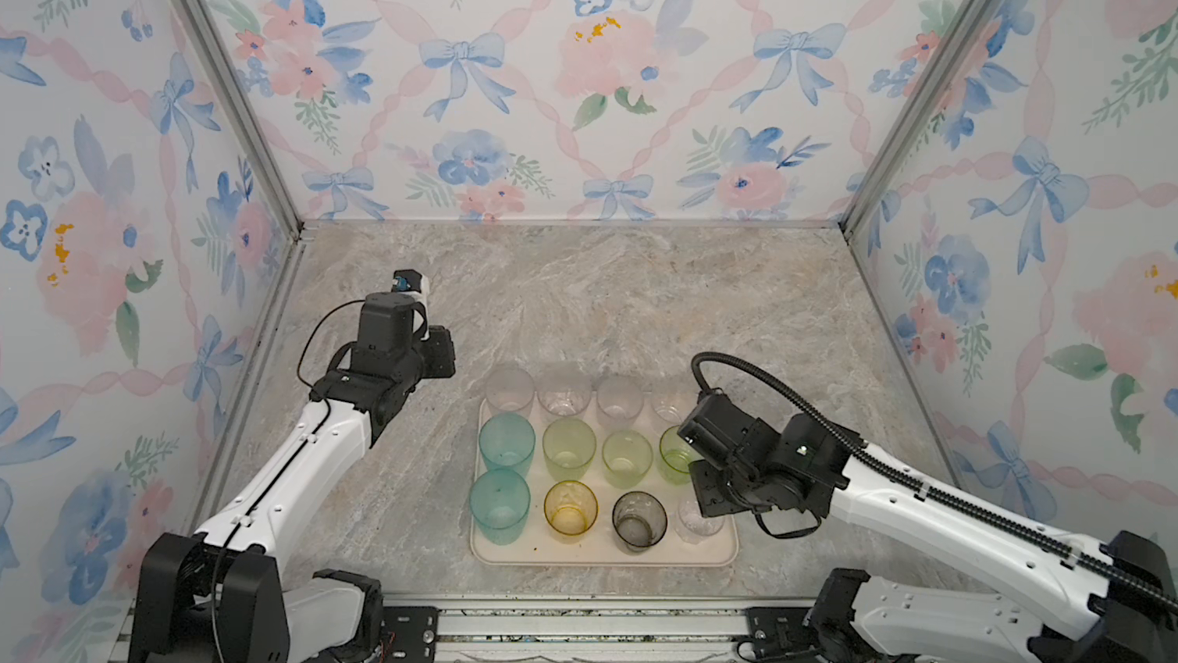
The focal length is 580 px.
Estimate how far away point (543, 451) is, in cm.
83.1
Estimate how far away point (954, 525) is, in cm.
46.8
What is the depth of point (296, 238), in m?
1.256
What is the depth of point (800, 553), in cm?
83.2
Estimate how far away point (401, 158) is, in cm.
115.4
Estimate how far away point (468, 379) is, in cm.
100.9
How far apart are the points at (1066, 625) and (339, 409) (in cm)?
61.4
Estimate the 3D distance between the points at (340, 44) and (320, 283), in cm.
44.5
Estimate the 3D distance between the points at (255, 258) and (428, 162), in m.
0.389
